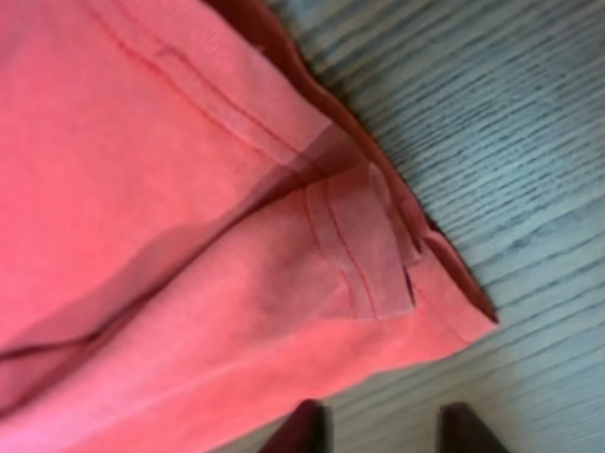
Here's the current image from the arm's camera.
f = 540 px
Prompt: Say how far the tool tip is from the red cloth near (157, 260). [centimeters]
Response: 11.3 cm.

